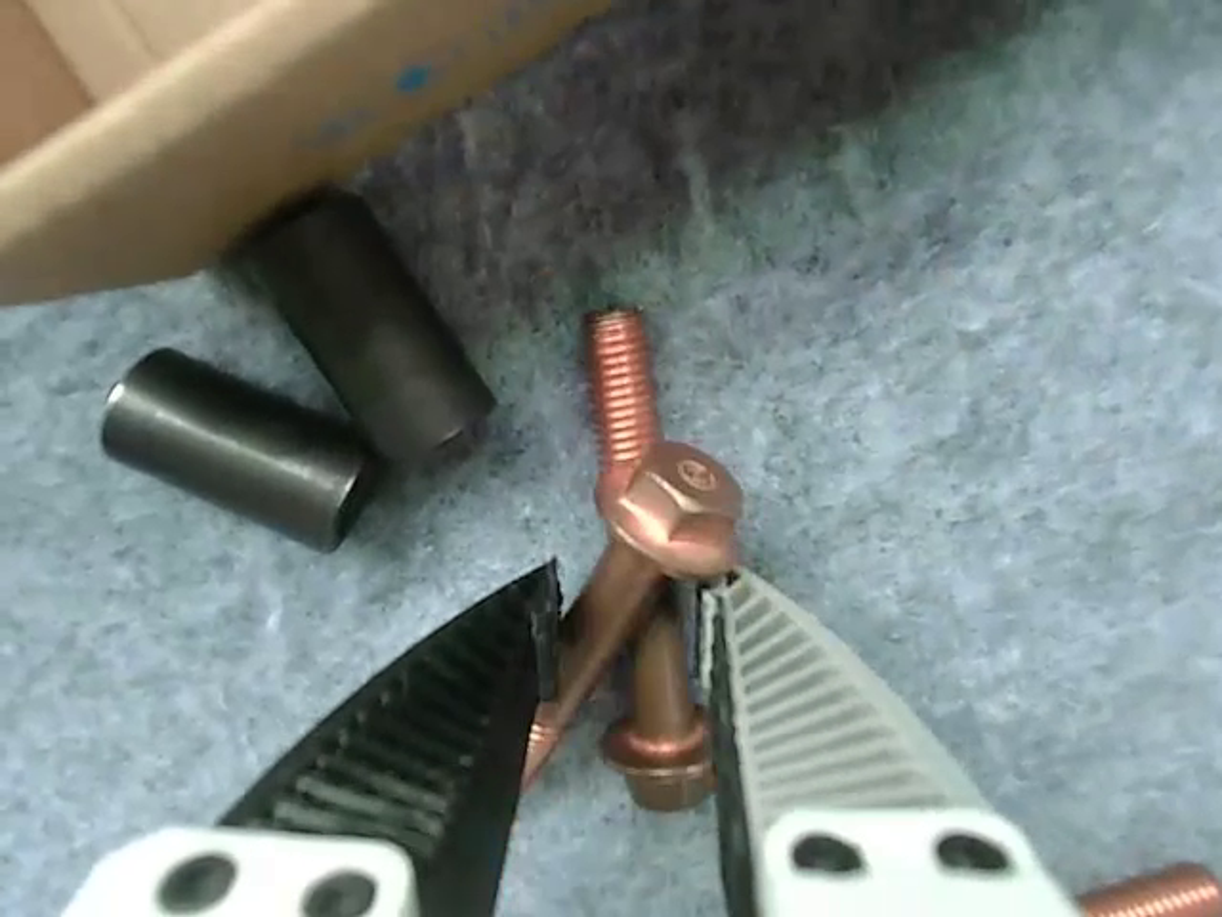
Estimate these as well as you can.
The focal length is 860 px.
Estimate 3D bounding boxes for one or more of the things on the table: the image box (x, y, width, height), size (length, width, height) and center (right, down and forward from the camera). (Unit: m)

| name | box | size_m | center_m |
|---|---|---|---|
| black metal cylinder | [225, 189, 270, 271] | [0.042, 0.022, 0.016] | [-0.034, -0.019, 0.119] |

